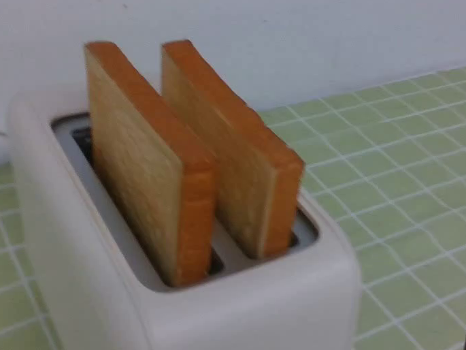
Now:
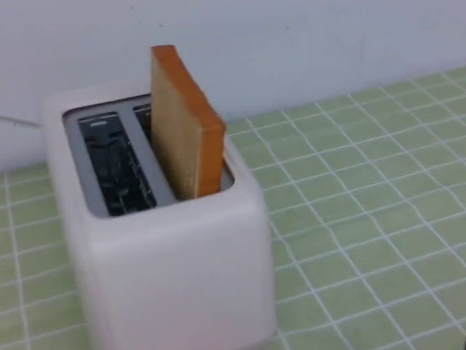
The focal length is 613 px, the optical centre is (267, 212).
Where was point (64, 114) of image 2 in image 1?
[53, 122]
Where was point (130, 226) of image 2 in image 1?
[201, 301]
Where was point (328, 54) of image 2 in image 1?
[311, 56]
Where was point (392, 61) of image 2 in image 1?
[372, 66]
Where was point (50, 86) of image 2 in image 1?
out of view
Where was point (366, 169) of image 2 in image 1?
[365, 188]
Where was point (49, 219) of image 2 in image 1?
out of view
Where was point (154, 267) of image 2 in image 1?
out of view
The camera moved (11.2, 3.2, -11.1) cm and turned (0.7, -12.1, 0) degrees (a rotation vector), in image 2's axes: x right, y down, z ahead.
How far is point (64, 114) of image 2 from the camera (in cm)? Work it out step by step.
Match in image 1: (53, 122)
Lens distortion: small
Without the rotation = (53, 122) rotated by (-0.7, 12.1, 0) degrees = (190, 134)
Disparity in x = 190 - 64 = 126 px
Pixels from centre = 190 - 267 = -77 px
Depth = (focal length * move right - pixels from centre * move ahead) / disparity = (613 * 11.2 - (-77) * (-11.1)) / 126 = (6865.6 - 854.7) / 126 = 6010.9 / 126 = 47.7 cm
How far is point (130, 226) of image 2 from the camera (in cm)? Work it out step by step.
Match in image 1: (201, 301)
Lens distortion: small
Without the rotation = (201, 301) rotated by (-0.7, 12.1, 0) degrees = (331, 309)
Disparity in x = 331 - 130 = 201 px
Pixels from centre = 331 - 267 = 64 px
Depth = (focal length * move right - pixels from centre * move ahead) / disparity = (613 * 11.2 - 64 * (-11.1)) / 201 = (6865.6 - (-710.4)) / 201 = 7576 / 201 = 37.7 cm
